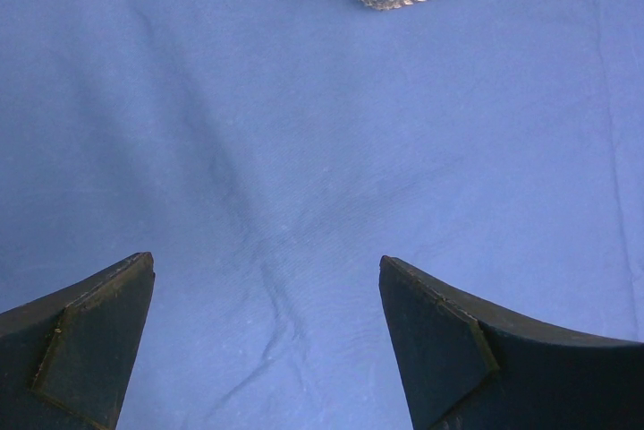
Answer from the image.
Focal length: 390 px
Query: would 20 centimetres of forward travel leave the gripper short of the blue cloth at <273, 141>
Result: No.
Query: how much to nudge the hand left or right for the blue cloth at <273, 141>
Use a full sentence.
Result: Relative to the jaws, the side-to-side position of the blue cloth at <273, 141> is 0.4 centimetres to the right.
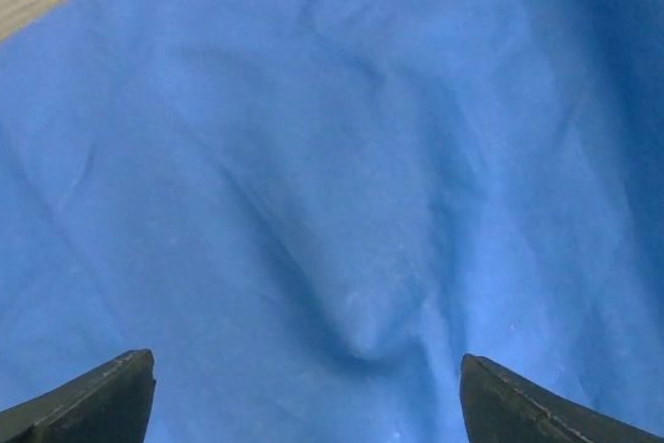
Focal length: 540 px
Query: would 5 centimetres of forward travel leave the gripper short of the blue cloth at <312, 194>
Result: Yes.
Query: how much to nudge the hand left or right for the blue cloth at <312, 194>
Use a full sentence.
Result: Relative to the jaws, the side-to-side position of the blue cloth at <312, 194> is 0.2 centimetres to the right.
